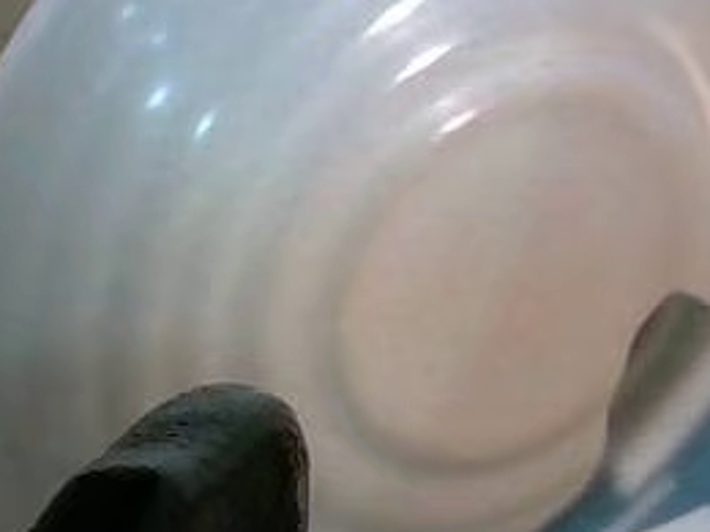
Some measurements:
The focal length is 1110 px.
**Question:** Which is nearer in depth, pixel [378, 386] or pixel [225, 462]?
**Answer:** Pixel [225, 462].

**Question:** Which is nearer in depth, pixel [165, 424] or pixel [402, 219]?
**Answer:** Pixel [165, 424].

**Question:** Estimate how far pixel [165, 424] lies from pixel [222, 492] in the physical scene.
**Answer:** 1.4 cm.

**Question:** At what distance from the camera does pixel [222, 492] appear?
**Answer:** 8.6 cm.

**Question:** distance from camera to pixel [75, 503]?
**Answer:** 8.1 cm.

